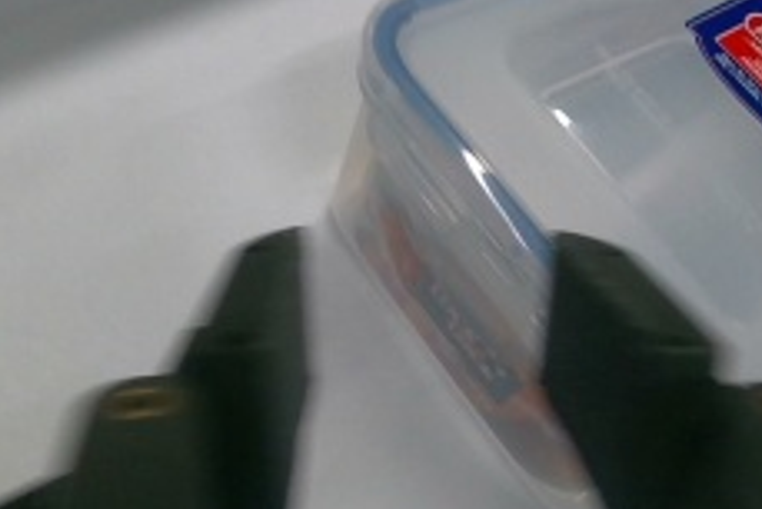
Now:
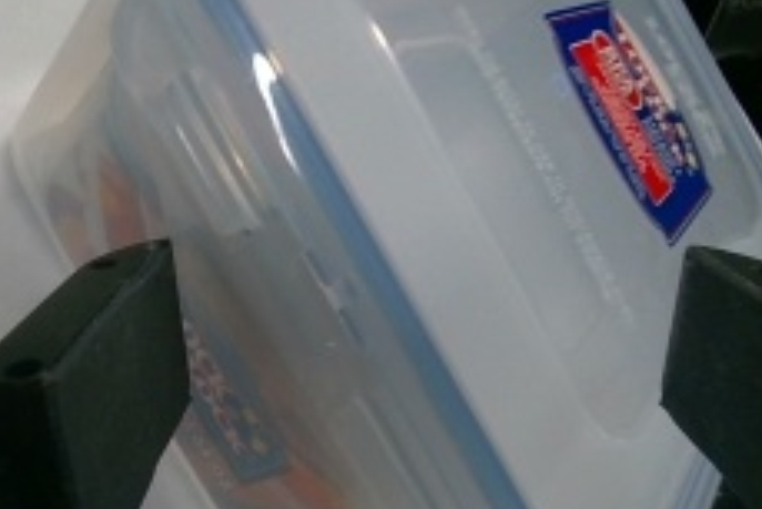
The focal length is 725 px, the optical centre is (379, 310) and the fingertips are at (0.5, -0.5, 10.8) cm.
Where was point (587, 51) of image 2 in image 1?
[737, 36]
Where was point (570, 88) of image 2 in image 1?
[715, 73]
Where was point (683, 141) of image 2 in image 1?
out of view
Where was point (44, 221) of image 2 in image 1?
[356, 250]
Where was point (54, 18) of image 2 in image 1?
[346, 120]
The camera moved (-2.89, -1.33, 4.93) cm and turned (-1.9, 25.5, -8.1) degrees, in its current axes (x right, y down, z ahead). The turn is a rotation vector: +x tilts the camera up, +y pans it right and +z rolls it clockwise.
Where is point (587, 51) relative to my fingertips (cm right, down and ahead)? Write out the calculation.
Match in image 1: (737, 36)
Lens distortion: small
With the camera's turn undone = (737, 36) rotated by (1.9, -25.5, 8.1) degrees = (424, 67)
Shift in x = 424 - 587 = -163 px
Pixels from centre = 424 - 379 = 45 px
Depth = (focal length × move right - pixels from centre × move ahead) / shift = (725 × (-2.89) - 45 × 4.93) / (-163) = (-2095.25 - 221.85) / (-163) = -2317.1 / (-163) = 14.2 cm
Right of the camera = (x - centre x) × depth / focal length = (587 - 379) × 14.2 / 725 = 4.1 cm
Down from the camera = (y - centre y) × depth / focal length = (51 - 310) × 14.2 / 725 = -5.1 cm
Offset = (right, down, depth) - fingertips = (4.1, -5.1, 14.2) - (0.5, -0.5, 10.8) = (3.6, -4.6, 3.4) cm
Between the fingers? no
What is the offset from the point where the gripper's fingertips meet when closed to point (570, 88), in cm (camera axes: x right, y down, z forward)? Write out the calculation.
Match in image 1: (715, 73)
Lens distortion: small
With the camera's turn undone = (715, 73) rotated by (1.9, -25.5, 8.1) degrees = (401, 95)
Shift in x = 401 - 570 = -169 px
Pixels from centre = 401 - 379 = 22 px
Depth = (focal length × move right - pixels from centre × move ahead) / shift = (725 × (-2.89) - 22 × 4.93) / (-169) = (-2095.25 - 108.46) / (-169) = -2203.71 / (-169) = 13.0 cm
Right of the camera = (x - centre x) × depth / focal length = (570 - 379) × 13.0 / 725 = 3.4 cm
Down from the camera = (y - centre y) × depth / focal length = (88 - 310) × 13.0 / 725 = -4.0 cm
Offset = (right, down, depth) - fingertips = (3.4, -4.0, 13.0) - (0.5, -0.5, 10.8) = (2.9, -3.5, 2.2) cm
Between the fingers? no
